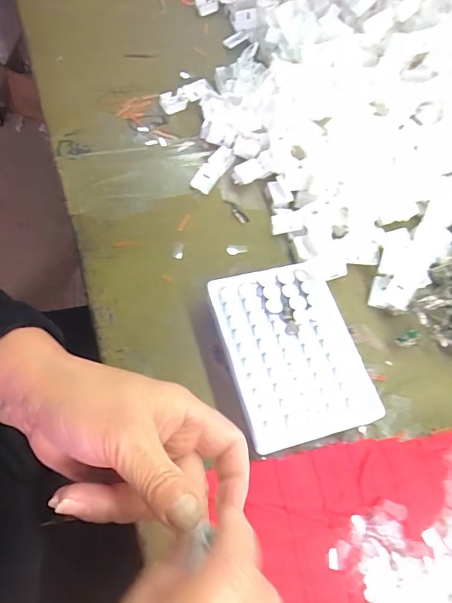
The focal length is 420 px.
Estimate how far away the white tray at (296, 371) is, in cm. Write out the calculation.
Endpoints: (269, 269), (323, 438)
Physical size ~ 13.8 cm
Size in the image = sqrt((323 - 269)**2 + (438 - 269)**2) = 177 px
Depth = focal length * physical size / size in the image = 420 * 13.8 / 177 = 32.7 cm
